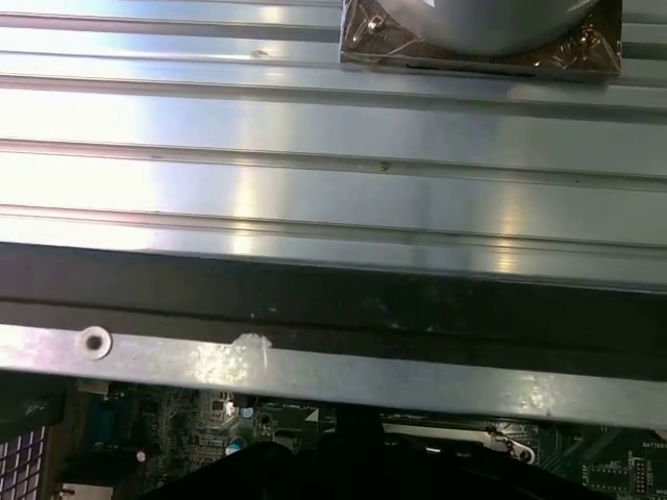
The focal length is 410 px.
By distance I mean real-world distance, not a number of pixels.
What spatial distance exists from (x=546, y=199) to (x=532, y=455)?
0.139 metres

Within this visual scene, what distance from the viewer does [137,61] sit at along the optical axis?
248 mm

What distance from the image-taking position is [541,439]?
0.654 ft

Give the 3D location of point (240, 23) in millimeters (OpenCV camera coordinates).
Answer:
(-57, -144, 254)

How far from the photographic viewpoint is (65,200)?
232 mm

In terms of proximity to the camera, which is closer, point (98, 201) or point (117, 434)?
point (117, 434)

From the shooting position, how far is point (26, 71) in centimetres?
24.1

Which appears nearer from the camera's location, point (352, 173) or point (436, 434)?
point (436, 434)

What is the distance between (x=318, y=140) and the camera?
245mm

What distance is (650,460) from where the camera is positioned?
0.197 m

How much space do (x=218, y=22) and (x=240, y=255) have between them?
146mm

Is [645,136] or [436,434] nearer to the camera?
[436,434]

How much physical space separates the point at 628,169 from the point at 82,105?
321mm

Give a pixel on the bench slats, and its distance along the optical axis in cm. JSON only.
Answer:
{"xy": [314, 135], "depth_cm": 24.5}

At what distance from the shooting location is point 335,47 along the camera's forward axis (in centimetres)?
24.9

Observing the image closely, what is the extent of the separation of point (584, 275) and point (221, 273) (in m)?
0.232

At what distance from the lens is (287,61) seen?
250 millimetres

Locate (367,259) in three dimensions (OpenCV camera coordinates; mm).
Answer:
(21, 2, 240)
